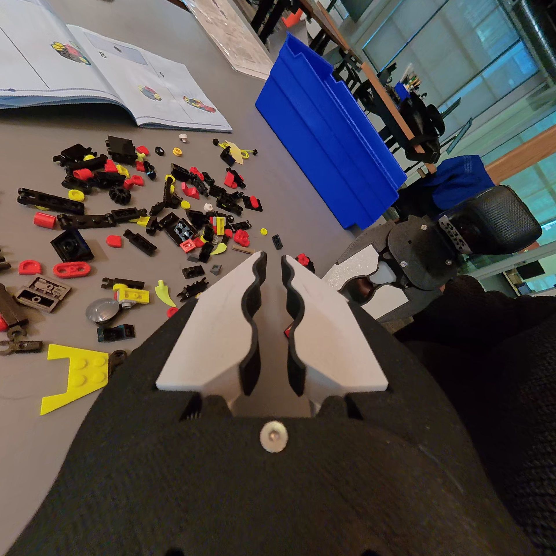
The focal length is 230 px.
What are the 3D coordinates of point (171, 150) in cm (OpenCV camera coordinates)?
(-10.5, -12.5, 22.9)

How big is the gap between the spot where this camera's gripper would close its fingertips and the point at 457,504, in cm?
12.8

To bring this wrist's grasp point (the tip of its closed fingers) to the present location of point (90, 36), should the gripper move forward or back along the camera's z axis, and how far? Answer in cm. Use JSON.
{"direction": "forward", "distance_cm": 6.4}

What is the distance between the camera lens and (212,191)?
0.23m

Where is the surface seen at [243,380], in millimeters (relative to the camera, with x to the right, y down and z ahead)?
(-11, 31, 70)

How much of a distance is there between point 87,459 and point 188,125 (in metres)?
0.30

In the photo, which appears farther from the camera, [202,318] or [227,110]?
[227,110]

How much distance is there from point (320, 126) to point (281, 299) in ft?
0.95

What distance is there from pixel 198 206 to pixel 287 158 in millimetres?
240

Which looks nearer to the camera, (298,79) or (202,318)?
(202,318)

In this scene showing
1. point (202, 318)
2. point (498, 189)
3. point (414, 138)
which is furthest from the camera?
point (414, 138)

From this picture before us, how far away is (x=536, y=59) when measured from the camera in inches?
161.71

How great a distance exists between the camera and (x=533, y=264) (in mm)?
4636

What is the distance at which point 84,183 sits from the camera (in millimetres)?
157

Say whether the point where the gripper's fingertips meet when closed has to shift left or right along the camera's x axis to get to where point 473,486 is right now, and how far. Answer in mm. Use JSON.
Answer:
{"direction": "right", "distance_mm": 39}

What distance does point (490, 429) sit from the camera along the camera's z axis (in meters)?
0.20

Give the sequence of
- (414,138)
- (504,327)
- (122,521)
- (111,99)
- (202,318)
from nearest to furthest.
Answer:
(122,521) < (202,318) < (111,99) < (504,327) < (414,138)

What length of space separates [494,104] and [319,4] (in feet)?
14.15

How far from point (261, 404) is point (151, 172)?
0.21m

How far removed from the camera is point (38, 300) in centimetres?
12.1

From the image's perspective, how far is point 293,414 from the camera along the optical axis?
19.2 cm

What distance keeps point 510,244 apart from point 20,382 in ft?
0.91

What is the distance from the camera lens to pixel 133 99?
21.9 cm

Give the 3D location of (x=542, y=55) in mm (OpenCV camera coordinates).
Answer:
(4514, -3802, 3980)

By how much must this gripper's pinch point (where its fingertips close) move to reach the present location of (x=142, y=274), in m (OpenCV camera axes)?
(-0.094, 0.012, 0.009)

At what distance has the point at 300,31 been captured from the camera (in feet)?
7.82

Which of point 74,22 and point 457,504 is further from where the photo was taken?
point 74,22
